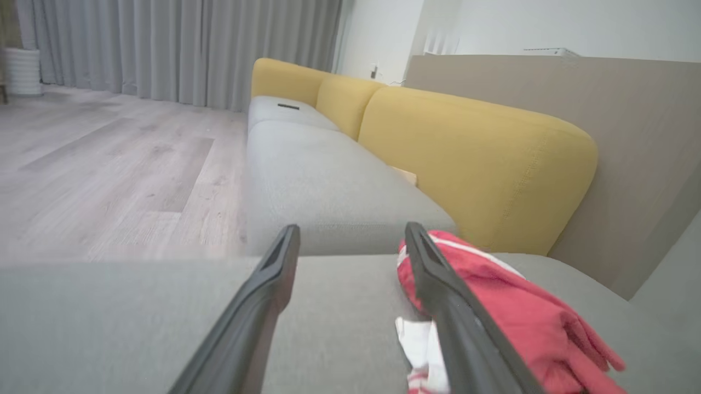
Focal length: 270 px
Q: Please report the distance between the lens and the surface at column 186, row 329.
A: Approximately 25.8cm
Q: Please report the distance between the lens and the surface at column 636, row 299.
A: Approximately 84.0cm
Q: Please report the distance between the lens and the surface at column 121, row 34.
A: Approximately 258.2cm
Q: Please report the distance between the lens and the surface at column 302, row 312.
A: Approximately 30.7cm
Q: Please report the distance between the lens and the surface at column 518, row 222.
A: Approximately 73.6cm
